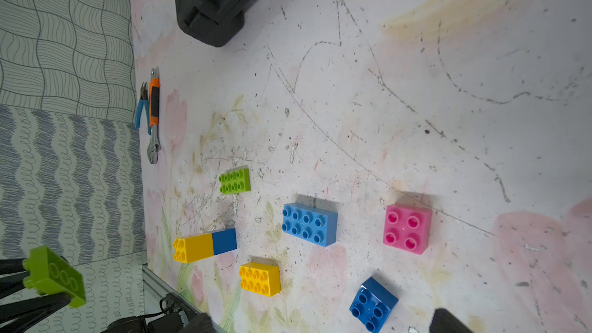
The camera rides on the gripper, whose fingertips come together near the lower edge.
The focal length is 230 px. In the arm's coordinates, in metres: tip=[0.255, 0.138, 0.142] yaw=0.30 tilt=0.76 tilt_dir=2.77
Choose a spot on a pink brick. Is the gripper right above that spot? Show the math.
Pink brick: pixel (407, 229)
Where the gripper would land: (410, 254)
Gap right in the picture ≈ 0.002 m
Gap up in the picture ≈ 0.023 m
Picture right, in the arm's axes = (cos(yaw), sin(yaw)) = (cos(0.30), sin(0.30)) = (0.955, 0.296)
Picture up, in the arm's axes = (-sin(yaw), cos(yaw)) = (-0.296, 0.955)
Move = gap right * picture right + gap up * picture up = 0.002 * (0.955, 0.296) + 0.023 * (-0.296, 0.955) = (-0.005, 0.023) m
New position = tip + move = (0.255, 0.138) + (-0.005, 0.023) = (0.250, 0.161) m
Distance to move = sqrt((-0.005)^2 + 0.023^2) = 0.024 m
Lined up (within 0.02 m)? 0.024 >= 0.02, so no
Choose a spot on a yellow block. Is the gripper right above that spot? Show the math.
Yellow block: pixel (259, 276)
Where the gripper would land: (410, 254)
Gap right in the picture ≈ -0.192 m
Gap up in the picture ≈ -0.057 m
Picture right, in the arm's axes = (cos(yaw), sin(yaw)) = (cos(0.30), sin(0.30)) = (0.955, 0.296)
Picture up, in the arm's axes = (-sin(yaw), cos(yaw)) = (-0.296, 0.955)
Move = gap right * picture right + gap up * picture up = -0.192 * (0.955, 0.296) + (-0.057) * (-0.296, 0.955) = (-0.166, -0.111) m
New position = tip + move = (0.255, 0.138) + (-0.166, -0.111) = (0.089, 0.027) m
Distance to move = sqrt((-0.166)^2 + (-0.111)^2) = 0.200 m
Lined up (within 0.02 m)? 0.200 >= 0.02, so no
